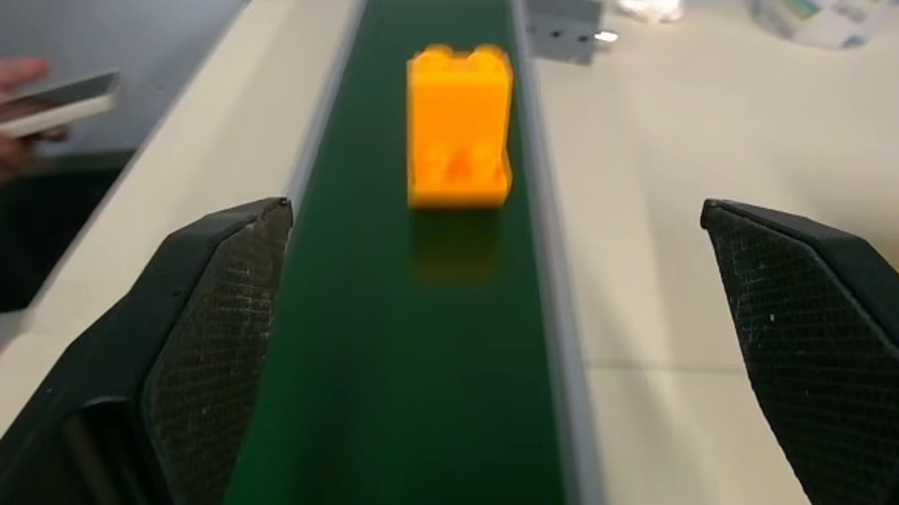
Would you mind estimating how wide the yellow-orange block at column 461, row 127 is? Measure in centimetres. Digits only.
3
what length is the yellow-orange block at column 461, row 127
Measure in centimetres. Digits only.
5
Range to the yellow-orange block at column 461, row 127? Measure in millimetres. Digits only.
185
